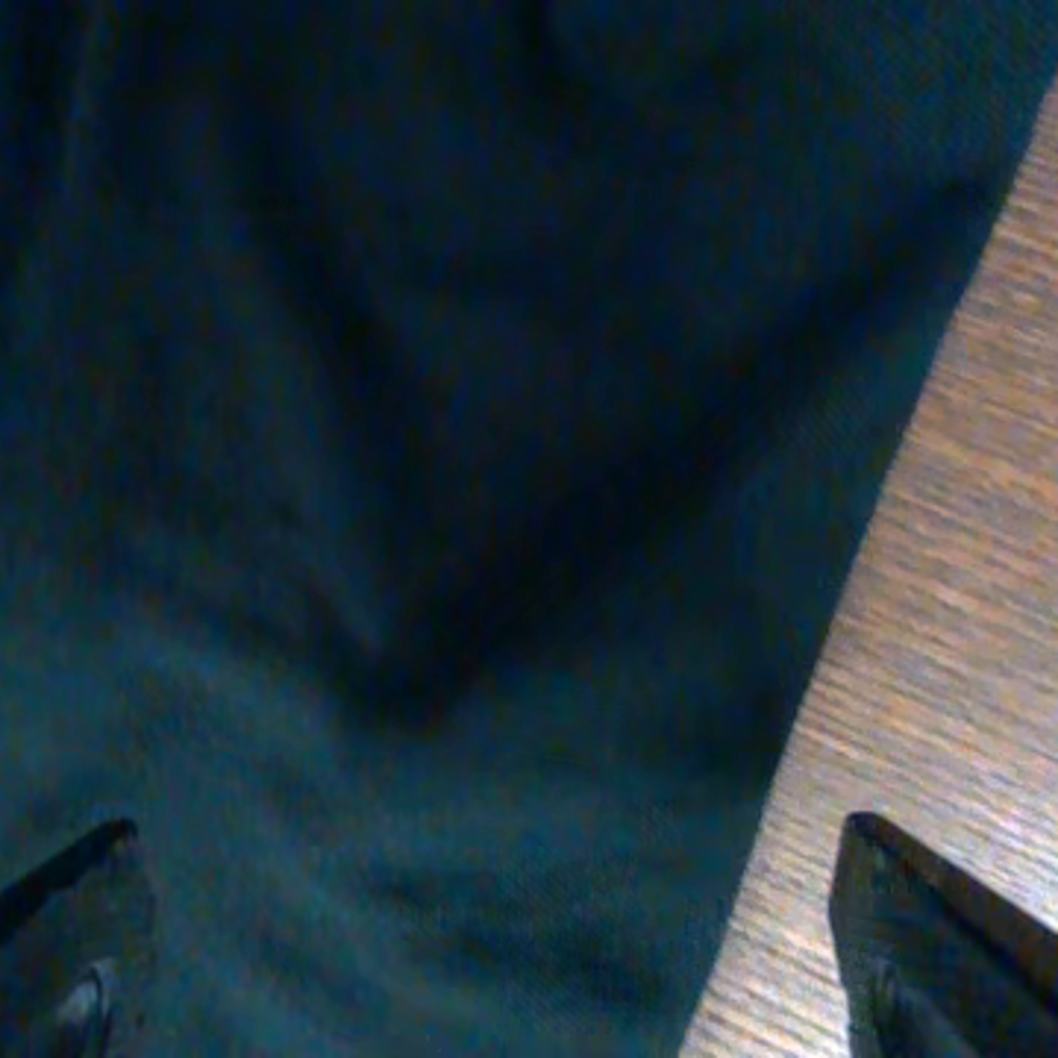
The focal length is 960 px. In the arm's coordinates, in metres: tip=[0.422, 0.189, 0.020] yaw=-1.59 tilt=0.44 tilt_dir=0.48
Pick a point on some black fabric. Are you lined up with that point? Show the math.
Black fabric: at (239, 383)
Spot straight below the gripper: (540, 778)
Gap right in the image ≈ -0.041 m
Gap up in the image ≈ 0.050 m
Image right, in the arm's axes = (cos(yaw), sin(yaw)) = (cos(-1.59), sin(-1.59)) = (-0.019, -1.000)
Image up, in the arm's axes = (-sin(yaw), cos(yaw)) = (1.000, -0.019)
Move = gap right × image right + gap up × image up = -0.041 × (-0.019, -1.000) + 0.050 × (1.000, -0.019) = (0.051, 0.040) m
Target = tip + move = (0.422, 0.189) + (0.051, 0.040) = (0.473, 0.229) m
Length of the move = √(0.051² + 0.040²) = 0.065 m
Lined up (within 0.02 m)? 0.065 ≥ 0.02, so no
